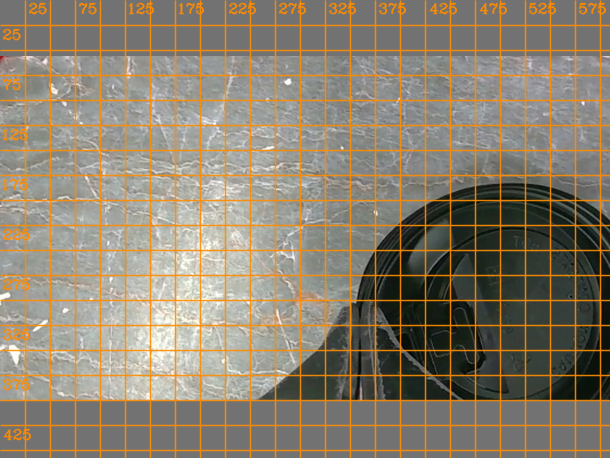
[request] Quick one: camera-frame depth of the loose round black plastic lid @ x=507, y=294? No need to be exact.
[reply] 16 cm
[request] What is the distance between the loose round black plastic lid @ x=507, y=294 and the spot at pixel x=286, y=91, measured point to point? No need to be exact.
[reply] 12 cm
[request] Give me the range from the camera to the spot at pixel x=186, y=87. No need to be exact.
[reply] 21 cm
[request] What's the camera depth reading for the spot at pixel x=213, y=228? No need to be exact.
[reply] 21 cm
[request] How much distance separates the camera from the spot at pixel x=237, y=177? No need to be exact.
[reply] 21 cm
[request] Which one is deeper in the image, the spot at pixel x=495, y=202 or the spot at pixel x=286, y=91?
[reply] the spot at pixel x=286, y=91
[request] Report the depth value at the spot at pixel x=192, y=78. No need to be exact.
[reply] 21 cm
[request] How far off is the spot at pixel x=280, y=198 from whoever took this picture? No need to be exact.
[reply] 21 cm
